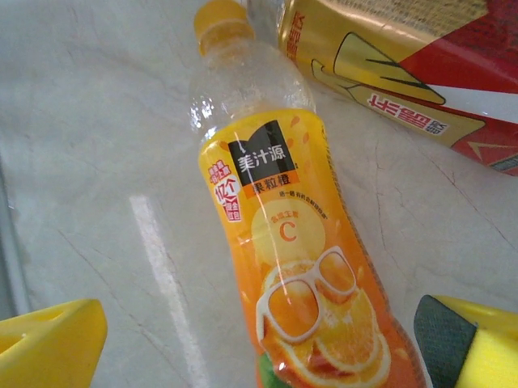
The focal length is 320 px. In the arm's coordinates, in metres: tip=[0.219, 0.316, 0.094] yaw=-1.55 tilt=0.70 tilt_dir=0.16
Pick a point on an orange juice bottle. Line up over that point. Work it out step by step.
Orange juice bottle: pixel (283, 267)
Going straight down, the gripper lands at: (267, 306)
Error right in the image ~ 0.006 m
Error up in the image ~ 0.014 m
Image right, in the arm's axes = (cos(yaw), sin(yaw)) = (cos(-1.55), sin(-1.55)) = (0.021, -1.000)
Image up, in the arm's axes = (-sin(yaw), cos(yaw)) = (1.000, 0.021)
Move = error right * image right + error up * image up = 0.006 * (0.021, -1.000) + 0.014 * (1.000, 0.021) = (0.014, -0.006) m
New position = tip + move = (0.219, 0.316) + (0.014, -0.006) = (0.233, 0.310) m
Length of the move = sqrt(0.014**2 + (-0.006)**2) = 0.015 m
Already lined up (within 0.02 m)? 0.015 < 0.02, so yes
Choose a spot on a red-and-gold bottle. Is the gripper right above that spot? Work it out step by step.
Red-and-gold bottle: pixel (405, 65)
Going straight down, the gripper lands at: (267, 306)
Error right in the image ~ 0.058 m
Error up in the image ~ 0.094 m
Image right, in the arm's axes = (cos(yaw), sin(yaw)) = (cos(-1.55), sin(-1.55)) = (0.021, -1.000)
Image up, in the arm's axes = (-sin(yaw), cos(yaw)) = (1.000, 0.021)
Move = error right * image right + error up * image up = 0.058 * (0.021, -1.000) + 0.094 * (1.000, 0.021) = (0.095, -0.056) m
New position = tip + move = (0.219, 0.316) + (0.095, -0.056) = (0.314, 0.260) m
Length of the move = sqrt(0.095**2 + (-0.056)**2) = 0.110 m
Lined up (within 0.02 m)? 0.110 >= 0.02, so no
